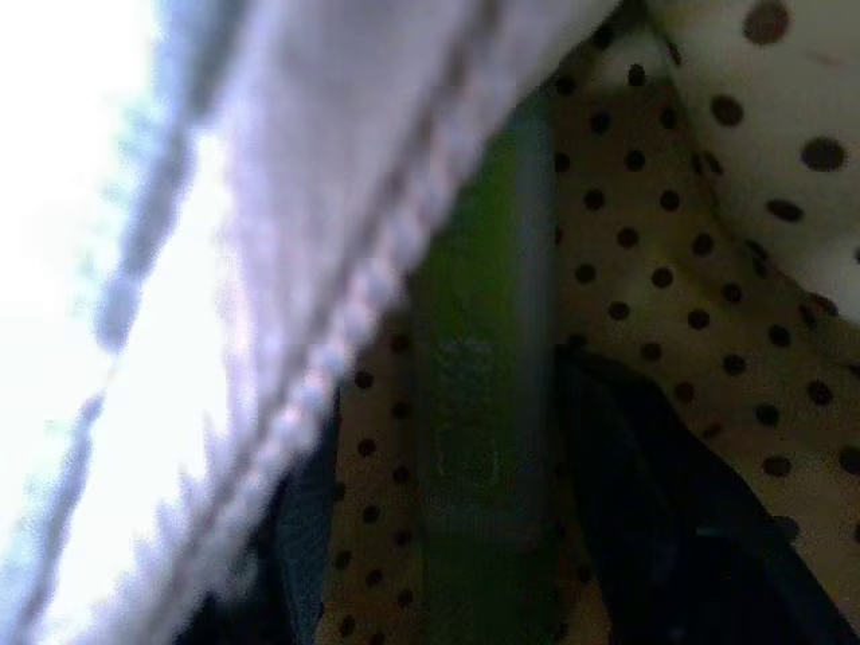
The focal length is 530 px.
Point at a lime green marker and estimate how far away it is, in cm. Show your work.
Position in the image: (481, 308)
Endpoints: (418, 369), (548, 369)
Size in the image = 548 - 418 = 130 px
True size ≈ 2.0 cm
Depth = focal length × true size / size in the image = 530 × 2.0 / 130 = 8.2 cm
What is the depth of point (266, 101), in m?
0.061
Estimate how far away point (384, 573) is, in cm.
10.2
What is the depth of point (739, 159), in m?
0.068
